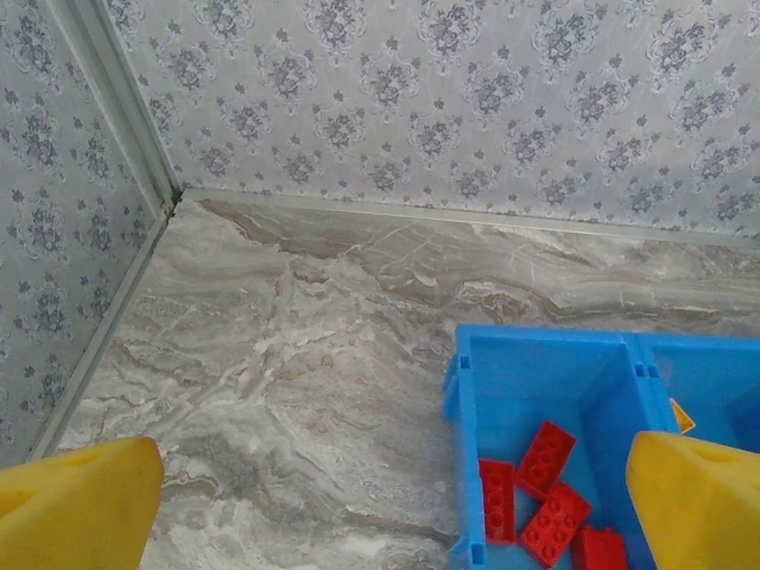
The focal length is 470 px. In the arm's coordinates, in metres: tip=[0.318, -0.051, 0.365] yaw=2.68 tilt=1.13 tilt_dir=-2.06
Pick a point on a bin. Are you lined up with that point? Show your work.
Bin: pixel (540, 339)
Where the gripper would land if it went straight down: below the image
Error right in the image ≈ 0.136 m
Error up in the image ≈ 0.180 m
Image right, in the arm's axes = (cos(yaw), sin(yaw)) = (cos(2.68), sin(2.68)) = (-0.895, 0.445)
Image up, in the arm's axes = (-sin(yaw), cos(yaw)) = (-0.445, -0.895)
Move = error right × image right + error up × image up = 0.136 × (-0.895, 0.445) + 0.180 × (-0.445, -0.895) = (-0.202, -0.101) m
Goal = tip + move = (0.318, -0.051) + (-0.202, -0.101) = (0.116, -0.152) m
Length of the move = √((-0.202)² + (-0.101)²) = 0.226 m
Lined up (within 0.02 m)? 0.226 ≥ 0.02, so no
